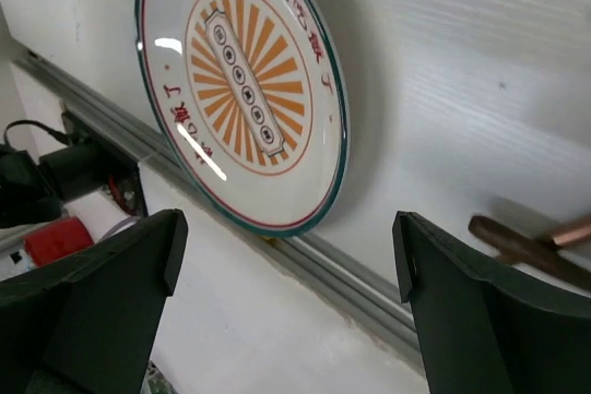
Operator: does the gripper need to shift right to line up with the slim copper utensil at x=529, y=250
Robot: yes
